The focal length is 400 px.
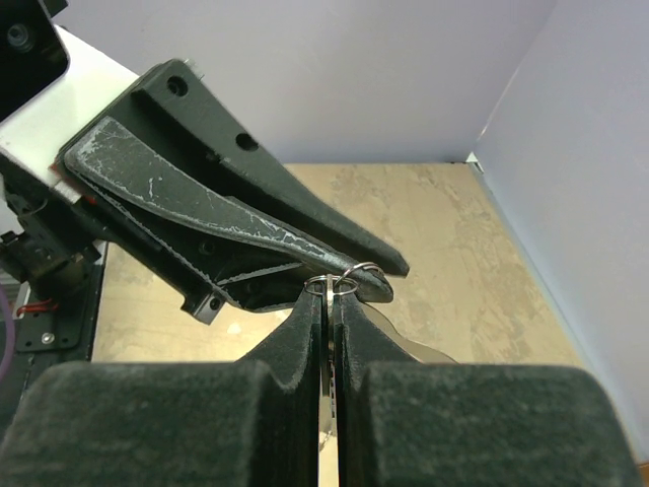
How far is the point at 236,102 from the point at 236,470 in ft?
2.451

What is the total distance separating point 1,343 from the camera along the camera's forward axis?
1.574 feet

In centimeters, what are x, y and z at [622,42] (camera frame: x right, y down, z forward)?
(42.4, -30.1, 57.3)

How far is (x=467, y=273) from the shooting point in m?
0.693

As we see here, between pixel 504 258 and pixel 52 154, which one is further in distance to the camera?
pixel 504 258

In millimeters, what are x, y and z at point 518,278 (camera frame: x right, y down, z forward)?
(334, 53, 706)

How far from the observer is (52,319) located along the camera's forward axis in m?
0.512

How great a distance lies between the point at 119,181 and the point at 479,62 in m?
0.767

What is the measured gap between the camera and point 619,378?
1.955 feet

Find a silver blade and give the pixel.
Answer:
(406, 344)

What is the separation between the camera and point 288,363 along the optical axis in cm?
7.6

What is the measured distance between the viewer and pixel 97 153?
0.444 feet

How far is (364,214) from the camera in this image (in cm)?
73.6

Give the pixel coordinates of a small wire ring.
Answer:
(332, 283)

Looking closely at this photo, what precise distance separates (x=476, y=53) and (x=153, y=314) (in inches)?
27.68

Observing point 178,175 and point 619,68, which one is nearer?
point 178,175

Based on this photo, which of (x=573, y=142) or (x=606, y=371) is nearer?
(x=606, y=371)

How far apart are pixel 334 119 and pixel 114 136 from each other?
0.675 metres

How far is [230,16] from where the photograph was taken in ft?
1.944
